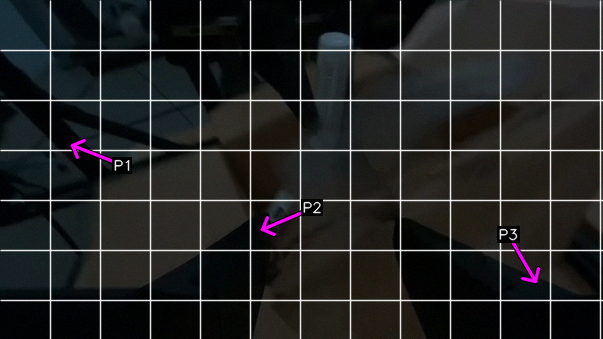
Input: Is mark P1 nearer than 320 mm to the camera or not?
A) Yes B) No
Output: B) No
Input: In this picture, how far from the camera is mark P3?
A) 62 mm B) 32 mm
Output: A) 62 mm
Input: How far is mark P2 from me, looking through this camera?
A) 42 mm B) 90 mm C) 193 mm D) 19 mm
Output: B) 90 mm
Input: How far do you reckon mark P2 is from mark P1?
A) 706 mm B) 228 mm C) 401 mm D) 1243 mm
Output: A) 706 mm
